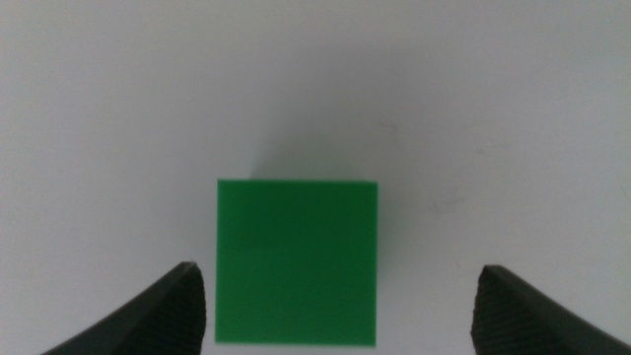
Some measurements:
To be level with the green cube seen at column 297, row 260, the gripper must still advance 2.2 centimeters.
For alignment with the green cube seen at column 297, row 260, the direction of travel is left.
